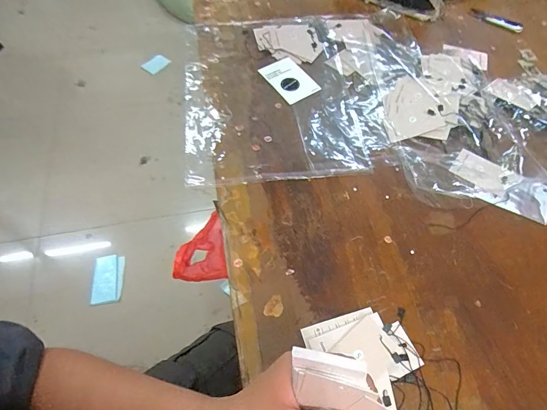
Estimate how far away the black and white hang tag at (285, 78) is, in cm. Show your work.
Endpoints: (273, 62), (307, 98)
True span ≈ 8.1 cm
Span in the image = √((307 − 273)² + (98 − 62)²) = 50 px
Focal length ≈ 360 px
Distance from the camera = focal length × true span ÷ span in the image = 360 × 8.1 ÷ 50 = 58.3 cm
